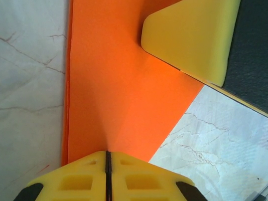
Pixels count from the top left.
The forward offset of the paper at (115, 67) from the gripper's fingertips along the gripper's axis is 1.5 cm.
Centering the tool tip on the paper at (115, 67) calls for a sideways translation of 0.3 cm right.
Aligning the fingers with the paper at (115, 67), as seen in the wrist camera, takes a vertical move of 4.2 cm up.
